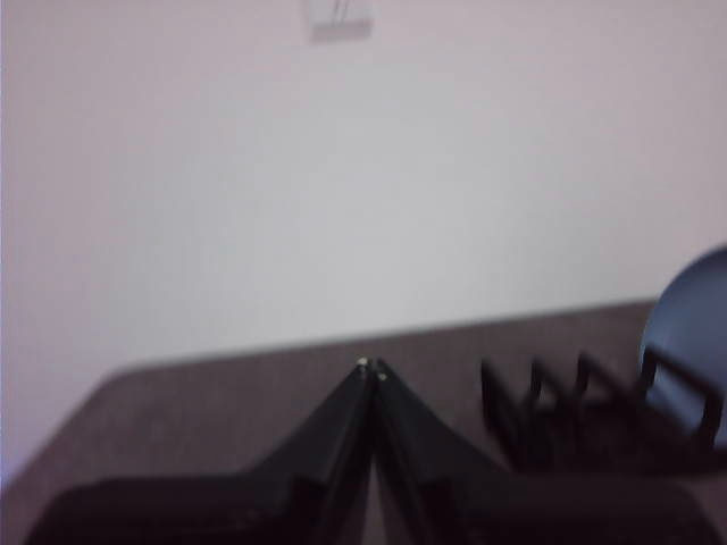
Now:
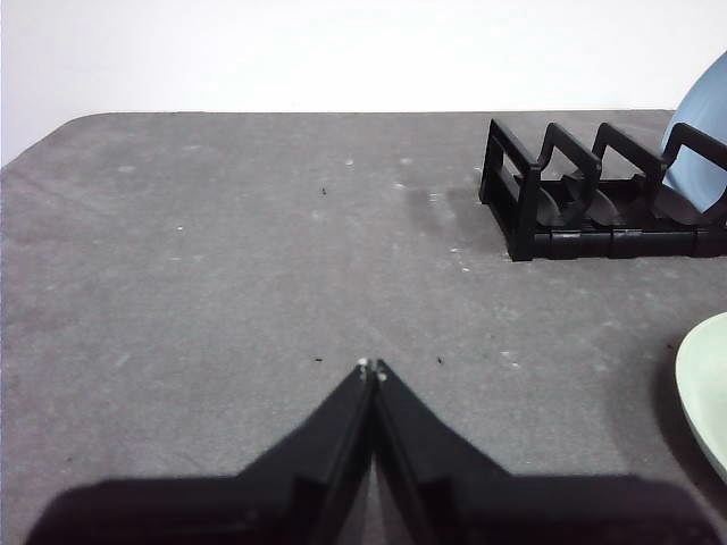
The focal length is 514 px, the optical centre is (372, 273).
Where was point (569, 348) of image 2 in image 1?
out of view
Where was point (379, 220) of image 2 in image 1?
hidden
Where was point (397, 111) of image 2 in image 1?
[398, 328]
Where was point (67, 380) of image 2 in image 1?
out of view
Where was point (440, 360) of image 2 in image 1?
out of view
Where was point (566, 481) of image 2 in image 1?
on the gripper
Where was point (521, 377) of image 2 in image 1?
out of view
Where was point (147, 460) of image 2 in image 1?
out of view
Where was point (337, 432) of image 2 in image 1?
on the gripper
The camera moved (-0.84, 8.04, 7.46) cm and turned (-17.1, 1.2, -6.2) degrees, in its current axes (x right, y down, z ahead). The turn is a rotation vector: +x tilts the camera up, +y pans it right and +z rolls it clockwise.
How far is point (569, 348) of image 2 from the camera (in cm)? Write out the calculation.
Same point in image 1: out of view, so can't triangulate
Estimated depth ≈ 31.9 cm
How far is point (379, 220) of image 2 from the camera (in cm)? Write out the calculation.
Same point in image 1: hidden, so can't triangulate
Estimated depth ≈ 46.1 cm
